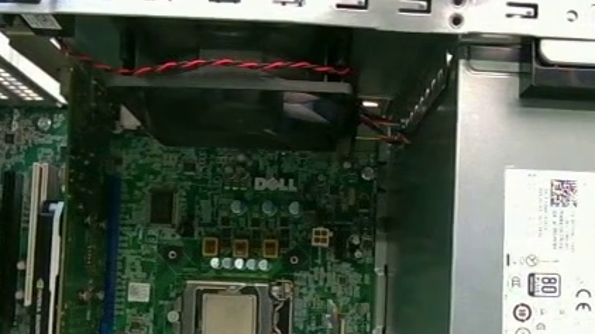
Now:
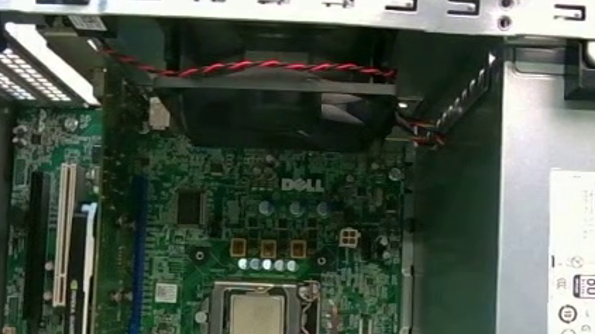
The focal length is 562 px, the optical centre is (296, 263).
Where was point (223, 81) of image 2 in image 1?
[179, 79]
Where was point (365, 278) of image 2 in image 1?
[338, 277]
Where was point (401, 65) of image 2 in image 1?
[365, 64]
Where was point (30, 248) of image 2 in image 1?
[3, 247]
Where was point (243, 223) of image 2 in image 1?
[215, 222]
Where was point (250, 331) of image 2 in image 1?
[222, 331]
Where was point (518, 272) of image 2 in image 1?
[472, 271]
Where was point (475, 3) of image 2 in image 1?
[427, 1]
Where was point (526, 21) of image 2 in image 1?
[479, 19]
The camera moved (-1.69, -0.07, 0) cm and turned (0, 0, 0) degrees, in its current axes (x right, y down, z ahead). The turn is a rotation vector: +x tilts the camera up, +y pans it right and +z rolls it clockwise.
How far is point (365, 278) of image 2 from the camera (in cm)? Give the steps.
Same point in image 1: (338, 277)
Lens distortion: small
With the camera's turn undone = (338, 277) rotated by (0, 0, 0) degrees = (338, 277)
Shift in x = 338 - 365 = -27 px
Pixels from centre = 338 - 296 = 42 px
Depth = (focal length × move right - pixels from centre × move ahead) / shift = (562 × (-1.69) - 42 × 0) / (-27) = (-949.78 - 0) / (-27) = -949.78 / (-27) = 35.2 cm
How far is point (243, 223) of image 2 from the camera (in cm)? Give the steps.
Same point in image 1: (215, 222)
Lens distortion: small
With the camera's turn undone = (215, 222) rotated by (0, 0, 0) degrees = (215, 222)
Shift in x = 215 - 243 = -28 px
Pixels from centre = 215 - 296 = -81 px
Depth = (focal length × move right - pixels from centre × move ahead) / shift = (562 × (-1.69) - (-81) × 0) / (-28) = (-949.78 - 0) / (-28) = -949.78 / (-28) = 33.9 cm
